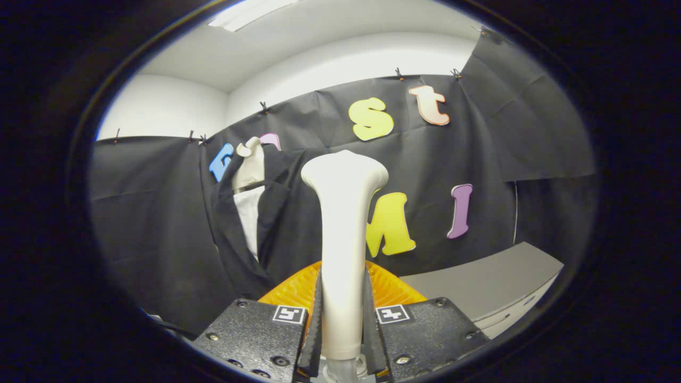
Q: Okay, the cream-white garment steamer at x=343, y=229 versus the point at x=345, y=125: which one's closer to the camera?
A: The cream-white garment steamer at x=343, y=229.
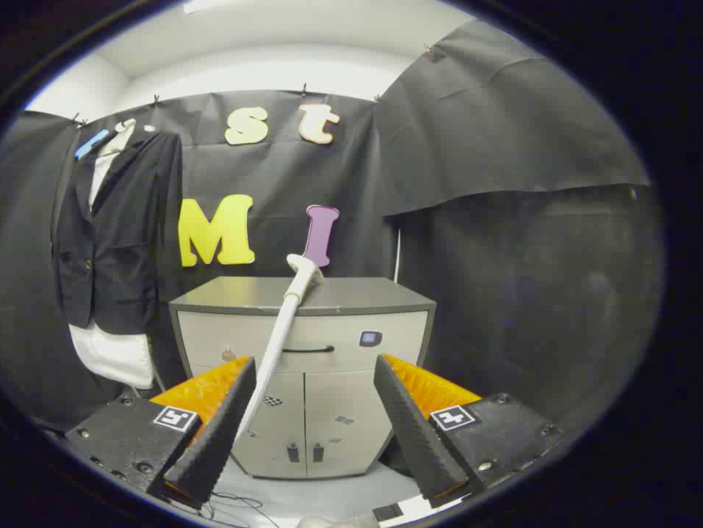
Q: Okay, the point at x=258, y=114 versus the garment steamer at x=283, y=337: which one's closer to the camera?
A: The garment steamer at x=283, y=337.
